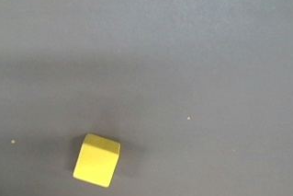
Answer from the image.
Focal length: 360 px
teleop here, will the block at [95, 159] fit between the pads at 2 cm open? No
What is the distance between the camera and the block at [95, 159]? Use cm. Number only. 45.5
